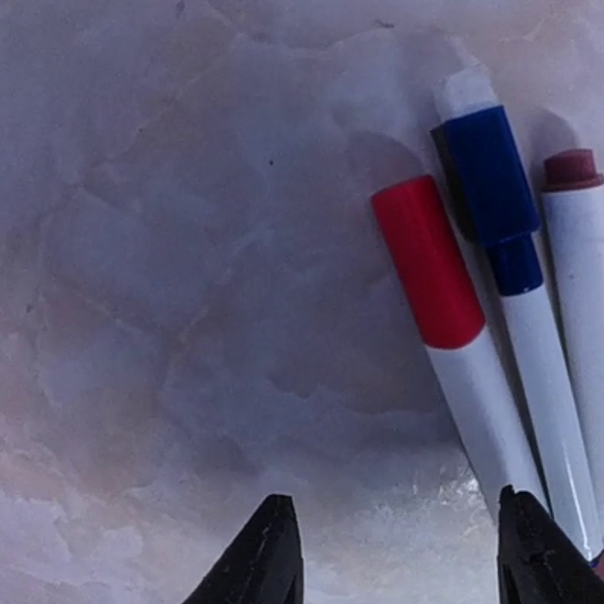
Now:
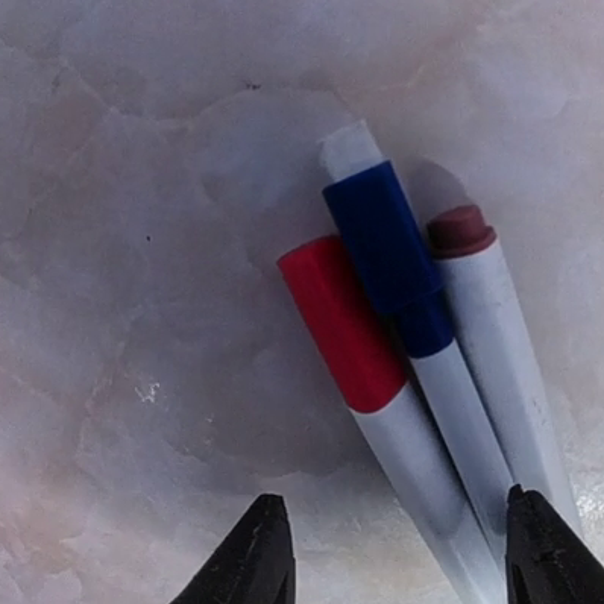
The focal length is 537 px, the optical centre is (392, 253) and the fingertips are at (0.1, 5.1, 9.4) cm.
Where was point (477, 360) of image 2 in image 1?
[571, 292]
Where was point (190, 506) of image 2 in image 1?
[282, 447]
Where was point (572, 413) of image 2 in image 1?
out of view
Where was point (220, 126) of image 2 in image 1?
[353, 59]
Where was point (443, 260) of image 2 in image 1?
[556, 192]
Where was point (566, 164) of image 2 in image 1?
out of view
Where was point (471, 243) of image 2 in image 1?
[585, 179]
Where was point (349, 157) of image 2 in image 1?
[468, 97]
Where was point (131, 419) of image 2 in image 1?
[230, 351]
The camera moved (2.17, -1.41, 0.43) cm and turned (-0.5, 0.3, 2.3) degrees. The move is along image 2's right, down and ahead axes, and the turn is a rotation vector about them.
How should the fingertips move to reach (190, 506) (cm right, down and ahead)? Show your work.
In image 1: (282, 447)
Lens distortion: too large to triangulate
Estimated depth ≈ 10.2 cm
Right of the camera ≈ -4.4 cm
Down from the camera ≈ 5.5 cm
From the fingertips = (right, down, depth) − fingertips = (-4.4, 5.5, 10.2) − (0.1, 5.1, 9.4) = (-4.5, 0.4, 0.8) cm
Between the fingers? maybe
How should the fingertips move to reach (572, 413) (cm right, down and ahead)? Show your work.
In image 1: out of view, so can't triangulate
Estimated depth ≈ 10.8 cm
Right of the camera ≈ 3.9 cm
Down from the camera ≈ 3.5 cm
From the fingertips = (right, down, depth) − fingertips = (3.9, 3.5, 10.8) − (0.1, 5.1, 9.4) = (3.8, -1.6, 1.4) cm
Between the fingers? no
